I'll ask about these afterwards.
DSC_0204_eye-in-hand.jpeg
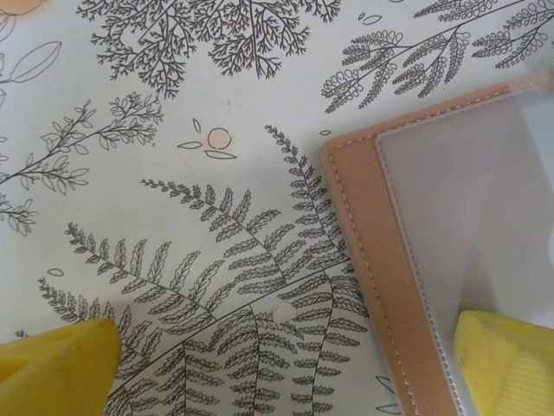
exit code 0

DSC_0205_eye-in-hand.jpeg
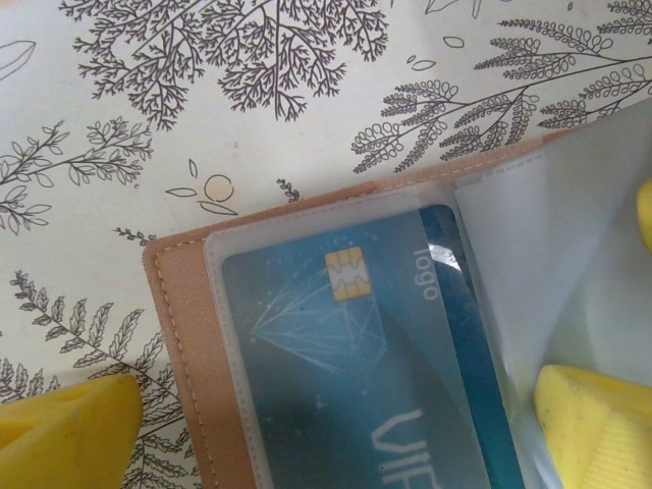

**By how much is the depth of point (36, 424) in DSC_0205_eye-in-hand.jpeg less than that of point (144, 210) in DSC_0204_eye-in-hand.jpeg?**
1.5 inches

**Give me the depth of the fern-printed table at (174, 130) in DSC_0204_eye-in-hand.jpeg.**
4.3 inches

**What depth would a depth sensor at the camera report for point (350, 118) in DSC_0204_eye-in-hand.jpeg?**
4.2 inches

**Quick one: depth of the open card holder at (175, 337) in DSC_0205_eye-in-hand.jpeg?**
3.9 inches

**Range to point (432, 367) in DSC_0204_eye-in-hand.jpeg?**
3.9 inches

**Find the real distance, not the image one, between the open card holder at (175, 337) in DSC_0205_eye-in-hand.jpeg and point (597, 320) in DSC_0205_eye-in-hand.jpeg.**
4.0 inches

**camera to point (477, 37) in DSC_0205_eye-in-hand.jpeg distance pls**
4.1 inches

